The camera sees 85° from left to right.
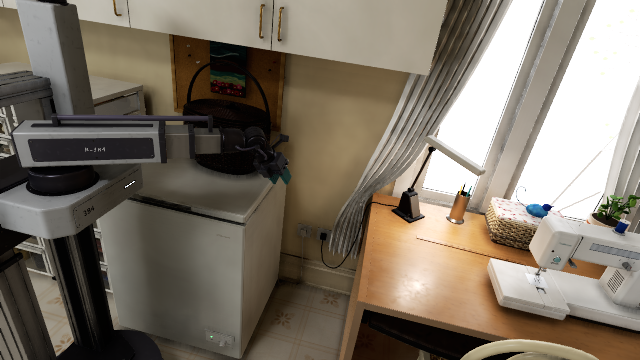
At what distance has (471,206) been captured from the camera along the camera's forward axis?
6.158ft

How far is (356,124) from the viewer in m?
1.741

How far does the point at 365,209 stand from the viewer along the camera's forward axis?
1754 millimetres

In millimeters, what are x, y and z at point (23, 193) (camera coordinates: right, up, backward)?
(-738, -34, -870)

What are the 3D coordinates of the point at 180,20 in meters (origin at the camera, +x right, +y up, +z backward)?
(-0.545, 0.623, -1.367)

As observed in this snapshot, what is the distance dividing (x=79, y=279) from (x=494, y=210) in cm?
168.1

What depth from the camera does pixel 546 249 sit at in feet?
3.817

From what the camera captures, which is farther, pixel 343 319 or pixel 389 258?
pixel 343 319

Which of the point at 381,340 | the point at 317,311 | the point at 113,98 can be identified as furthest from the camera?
the point at 317,311

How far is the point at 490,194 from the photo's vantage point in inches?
70.49

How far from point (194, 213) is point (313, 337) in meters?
1.000

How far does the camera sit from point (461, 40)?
1.421 meters

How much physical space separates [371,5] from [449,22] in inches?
15.73

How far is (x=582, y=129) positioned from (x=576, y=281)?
241.9cm

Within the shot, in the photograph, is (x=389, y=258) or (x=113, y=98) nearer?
(x=389, y=258)

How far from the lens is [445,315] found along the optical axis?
114.9 cm

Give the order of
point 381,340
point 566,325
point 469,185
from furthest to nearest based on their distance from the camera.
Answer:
point 469,185
point 381,340
point 566,325

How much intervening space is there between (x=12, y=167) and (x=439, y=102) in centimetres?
154.1

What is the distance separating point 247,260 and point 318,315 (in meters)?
0.776

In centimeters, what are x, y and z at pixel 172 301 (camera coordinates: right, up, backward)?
(-68.5, -56.4, -162.4)

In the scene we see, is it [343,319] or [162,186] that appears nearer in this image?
[162,186]

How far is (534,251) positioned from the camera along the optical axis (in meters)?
1.232

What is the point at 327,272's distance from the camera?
2158 millimetres
